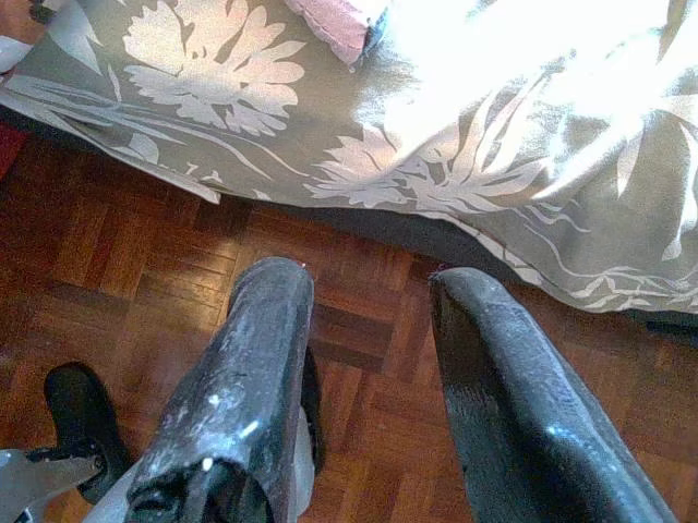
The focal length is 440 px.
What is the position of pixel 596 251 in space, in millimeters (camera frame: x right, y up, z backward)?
(184, 6, -319)

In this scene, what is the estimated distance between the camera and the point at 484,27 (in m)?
0.237

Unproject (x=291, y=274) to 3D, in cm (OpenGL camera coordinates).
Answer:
(-1.0, -0.3, -8.3)

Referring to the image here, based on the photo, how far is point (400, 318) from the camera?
67.8cm

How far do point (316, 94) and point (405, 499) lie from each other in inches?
25.44

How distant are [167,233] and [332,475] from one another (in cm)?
45.0

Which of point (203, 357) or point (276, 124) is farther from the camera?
point (276, 124)

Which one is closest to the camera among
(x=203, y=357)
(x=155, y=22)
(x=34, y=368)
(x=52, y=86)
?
(x=203, y=357)

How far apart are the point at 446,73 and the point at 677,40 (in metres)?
0.123

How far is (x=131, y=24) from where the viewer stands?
24.6 cm

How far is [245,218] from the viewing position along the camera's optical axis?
26.17 inches

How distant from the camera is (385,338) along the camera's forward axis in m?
0.677

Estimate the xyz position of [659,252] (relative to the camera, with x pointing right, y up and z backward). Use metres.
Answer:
(0.208, 0.005, -0.287)

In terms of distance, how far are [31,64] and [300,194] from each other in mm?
196

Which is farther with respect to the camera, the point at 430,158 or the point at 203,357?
the point at 430,158

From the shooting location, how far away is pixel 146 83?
27.4 cm

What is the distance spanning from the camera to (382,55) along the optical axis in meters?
0.239

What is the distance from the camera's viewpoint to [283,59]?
0.244 metres

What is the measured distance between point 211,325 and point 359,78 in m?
0.503

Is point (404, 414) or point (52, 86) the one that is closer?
point (52, 86)

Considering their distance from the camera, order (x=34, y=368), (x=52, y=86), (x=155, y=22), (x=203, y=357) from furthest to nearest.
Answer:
1. (x=34, y=368)
2. (x=52, y=86)
3. (x=155, y=22)
4. (x=203, y=357)

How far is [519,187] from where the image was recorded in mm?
277
